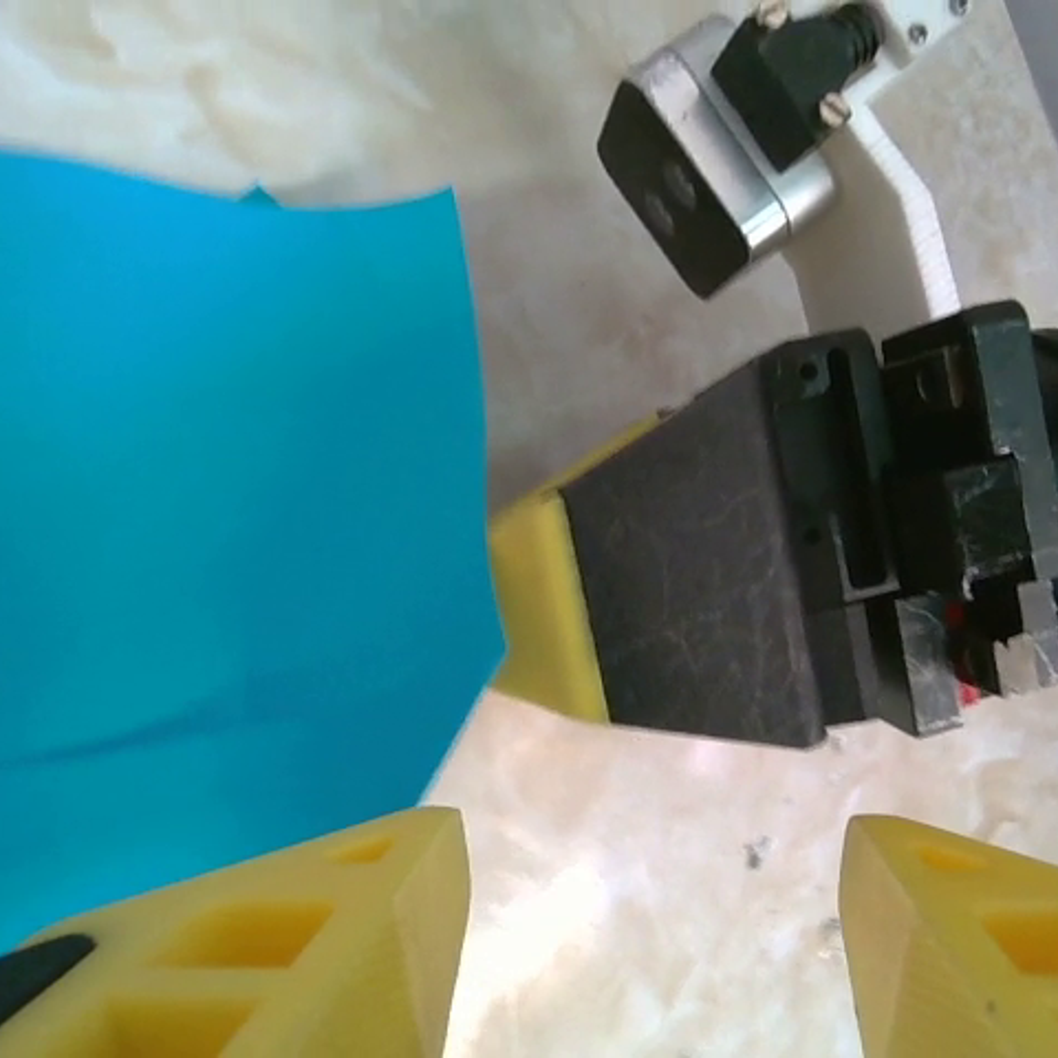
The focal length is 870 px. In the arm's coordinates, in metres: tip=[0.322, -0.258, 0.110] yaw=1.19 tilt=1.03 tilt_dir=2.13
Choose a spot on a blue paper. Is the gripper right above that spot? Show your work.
Blue paper: pixel (230, 638)
Spot straight below the gripper: (296, 830)
Error right in the image ≈ -0.017 m
Error up in the image ≈ 0.033 m
Image right, in the arm's axes = (cos(yaw), sin(yaw)) = (cos(1.19), sin(1.19)) = (0.372, 0.928)
Image up, in the arm's axes = (-sin(yaw), cos(yaw)) = (-0.928, 0.372)
Move = error right * image right + error up * image up = -0.017 * (0.372, 0.928) + 0.033 * (-0.928, 0.372) = (-0.037, -0.004) m
New position = tip + move = (0.322, -0.258) + (-0.037, -0.004) = (0.285, -0.262) m
Length of the move = sqrt((-0.037)^2 + (-0.004)^2) = 0.037 m
Lined up (within 0.02 m)? 0.037 >= 0.02, so no
